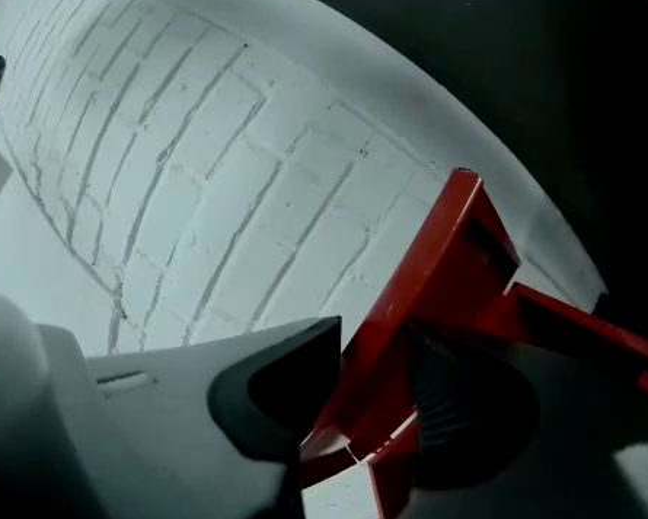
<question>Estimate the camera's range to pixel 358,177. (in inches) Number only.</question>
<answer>8.7</answer>
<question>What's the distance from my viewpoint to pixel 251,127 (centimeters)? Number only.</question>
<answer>21.2</answer>
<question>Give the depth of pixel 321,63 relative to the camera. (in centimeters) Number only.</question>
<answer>17.9</answer>
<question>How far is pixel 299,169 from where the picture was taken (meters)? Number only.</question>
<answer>0.223</answer>
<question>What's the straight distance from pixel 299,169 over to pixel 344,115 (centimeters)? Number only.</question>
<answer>7.5</answer>
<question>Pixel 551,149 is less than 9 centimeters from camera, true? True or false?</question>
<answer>False</answer>
